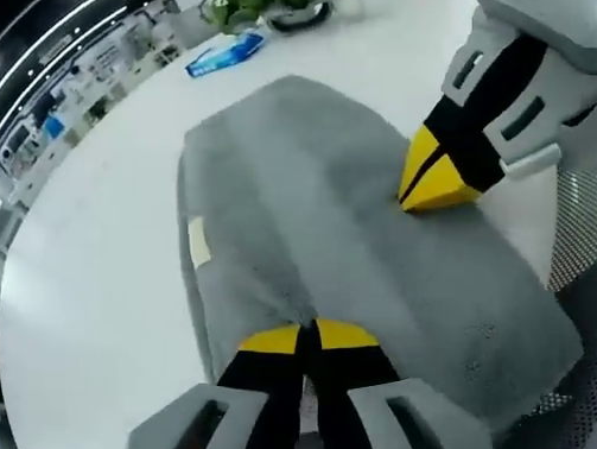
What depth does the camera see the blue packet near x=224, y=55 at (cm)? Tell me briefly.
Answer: Depth: 42.0 cm.
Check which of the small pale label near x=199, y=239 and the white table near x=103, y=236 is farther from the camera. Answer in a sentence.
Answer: The white table is deeper.
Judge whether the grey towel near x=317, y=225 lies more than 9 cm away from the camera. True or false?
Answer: True
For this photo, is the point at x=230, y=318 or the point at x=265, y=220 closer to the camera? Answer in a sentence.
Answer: That's the point at x=230, y=318.
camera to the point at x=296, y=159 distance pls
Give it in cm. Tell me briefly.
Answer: Maybe 19.1 cm.
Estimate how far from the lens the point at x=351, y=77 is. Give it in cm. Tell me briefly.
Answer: Approximately 26.8 cm.
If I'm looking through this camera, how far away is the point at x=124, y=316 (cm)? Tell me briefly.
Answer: Roughly 16.7 cm.
